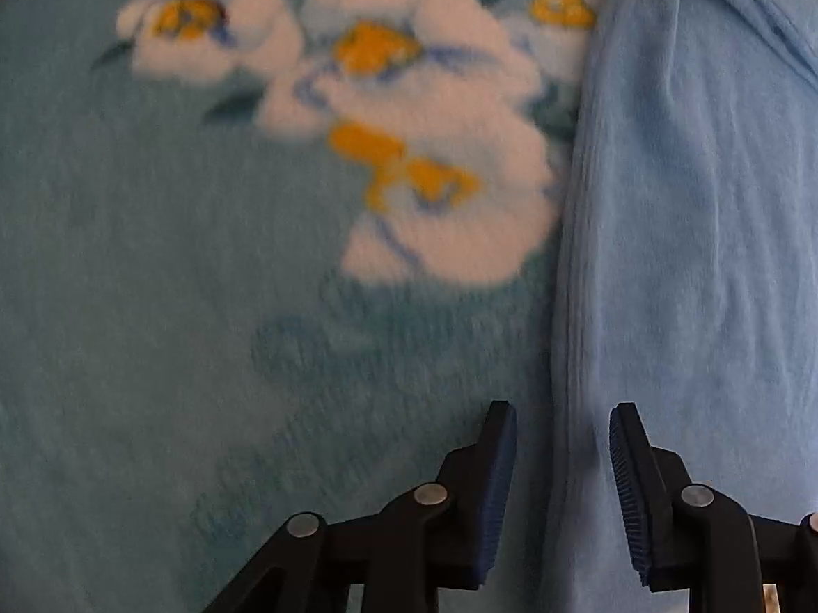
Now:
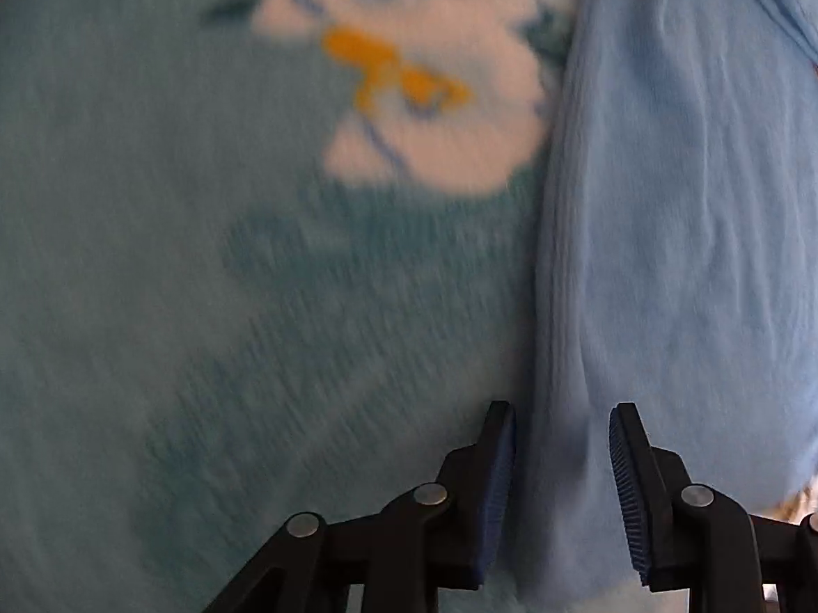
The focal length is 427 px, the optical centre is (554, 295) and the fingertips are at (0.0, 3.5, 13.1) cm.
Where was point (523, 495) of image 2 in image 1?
[543, 557]
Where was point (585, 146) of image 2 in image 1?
[595, 224]
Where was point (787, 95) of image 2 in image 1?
[798, 137]
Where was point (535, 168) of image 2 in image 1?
[546, 252]
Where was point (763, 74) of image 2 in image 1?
[773, 120]
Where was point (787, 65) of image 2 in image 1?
[798, 104]
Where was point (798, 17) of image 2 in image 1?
[806, 55]
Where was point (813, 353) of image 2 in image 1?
out of view
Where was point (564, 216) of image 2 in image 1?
[577, 296]
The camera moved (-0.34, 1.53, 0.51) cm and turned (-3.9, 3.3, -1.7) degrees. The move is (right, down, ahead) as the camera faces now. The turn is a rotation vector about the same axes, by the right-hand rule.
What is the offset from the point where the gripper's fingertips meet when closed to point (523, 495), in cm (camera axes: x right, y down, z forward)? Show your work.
In image 1: (543, 557)
Lens distortion: too large to triangulate
Depth by eye ≈ 12.7 cm
Right of the camera ≈ -1.0 cm
Down from the camera ≈ 6.4 cm
Offset = (right, down, depth) − fingertips = (-1.0, 6.4, 12.7) − (0.0, 3.5, 13.1) = (-1.0, 2.9, -0.4) cm
If I closed now, would that point be between the fingertips? no
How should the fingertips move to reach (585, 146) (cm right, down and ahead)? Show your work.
In image 1: (595, 224)
Lens distortion: too large to triangulate
Depth by eye ≈ 12.7 cm
Right of the camera ≈ 0.9 cm
Down from the camera ≈ -4.6 cm
Offset = (right, down, depth) − fingertips = (0.9, -4.6, 12.7) − (0.0, 3.5, 13.1) = (0.9, -8.1, -0.4) cm
If I closed now, would that point be between the fingertips? no
